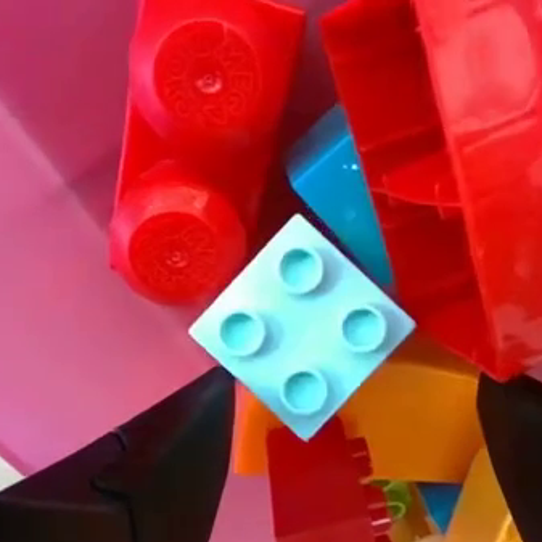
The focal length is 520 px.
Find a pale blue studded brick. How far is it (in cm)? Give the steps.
Position in the image: (303, 327)
Opposite edges: (243, 272), (361, 383)
Size in the image = √((361 − 243)² + (383 − 272)²) = 162 px
Real size ≈ 3.1 cm
Distance from the camera = focal length × real size ÷ size in the image = 520 × 3.1 ÷ 162 = 10.0 cm
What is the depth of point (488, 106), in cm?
7.1
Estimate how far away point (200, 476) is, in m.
0.08
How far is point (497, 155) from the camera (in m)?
0.07
